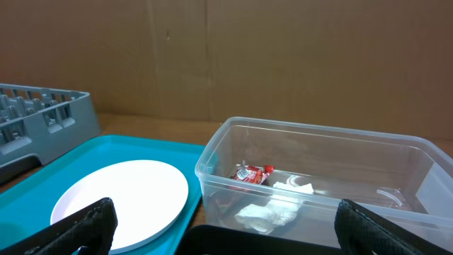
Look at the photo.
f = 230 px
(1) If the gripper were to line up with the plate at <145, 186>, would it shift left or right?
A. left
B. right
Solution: A
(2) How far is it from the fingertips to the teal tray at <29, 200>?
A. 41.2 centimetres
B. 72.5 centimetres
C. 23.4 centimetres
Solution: A
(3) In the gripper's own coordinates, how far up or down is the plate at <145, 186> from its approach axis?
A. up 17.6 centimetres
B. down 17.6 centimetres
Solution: B
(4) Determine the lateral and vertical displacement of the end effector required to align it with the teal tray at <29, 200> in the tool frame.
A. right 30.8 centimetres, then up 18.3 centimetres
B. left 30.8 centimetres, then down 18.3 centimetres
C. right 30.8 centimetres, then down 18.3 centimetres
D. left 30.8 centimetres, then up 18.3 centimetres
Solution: B
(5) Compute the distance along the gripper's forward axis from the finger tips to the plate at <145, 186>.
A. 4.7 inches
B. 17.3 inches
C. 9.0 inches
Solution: C
